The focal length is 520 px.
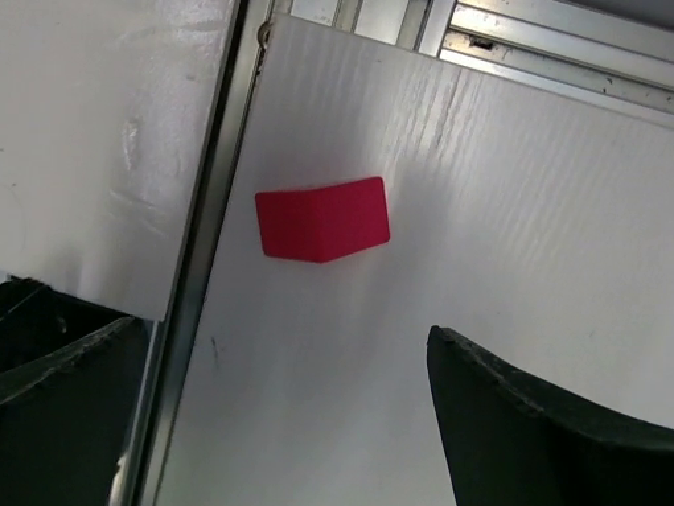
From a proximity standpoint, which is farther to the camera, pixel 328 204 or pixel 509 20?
pixel 509 20

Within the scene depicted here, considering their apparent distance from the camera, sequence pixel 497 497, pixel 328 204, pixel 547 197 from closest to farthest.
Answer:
pixel 497 497
pixel 328 204
pixel 547 197

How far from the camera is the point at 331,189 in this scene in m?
0.208

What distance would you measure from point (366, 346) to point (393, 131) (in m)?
0.099

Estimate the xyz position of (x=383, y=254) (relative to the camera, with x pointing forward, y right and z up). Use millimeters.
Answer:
(238, 21, -1)

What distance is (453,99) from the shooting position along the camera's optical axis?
0.223 metres

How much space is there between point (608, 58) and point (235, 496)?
10.88 inches

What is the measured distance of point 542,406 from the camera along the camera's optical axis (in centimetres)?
8.7

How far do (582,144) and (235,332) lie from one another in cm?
17.5

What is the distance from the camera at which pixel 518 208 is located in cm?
23.1

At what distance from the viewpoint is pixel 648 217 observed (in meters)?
0.230

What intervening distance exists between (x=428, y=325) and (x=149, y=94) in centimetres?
16.1

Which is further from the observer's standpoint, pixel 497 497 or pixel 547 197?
pixel 547 197

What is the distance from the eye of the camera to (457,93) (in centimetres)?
22.3

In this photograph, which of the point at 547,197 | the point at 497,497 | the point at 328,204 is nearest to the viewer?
the point at 497,497

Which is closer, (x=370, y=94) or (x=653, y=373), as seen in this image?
(x=370, y=94)

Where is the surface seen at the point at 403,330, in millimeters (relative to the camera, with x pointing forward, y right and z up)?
(245, 31, -37)

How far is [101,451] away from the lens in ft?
0.378

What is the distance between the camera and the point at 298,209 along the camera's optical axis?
21.0 cm

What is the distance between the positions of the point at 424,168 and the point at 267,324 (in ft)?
0.334

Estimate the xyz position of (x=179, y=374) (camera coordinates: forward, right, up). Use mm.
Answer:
(257, -81, -62)

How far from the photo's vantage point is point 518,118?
0.224 metres

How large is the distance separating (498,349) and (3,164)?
0.244m
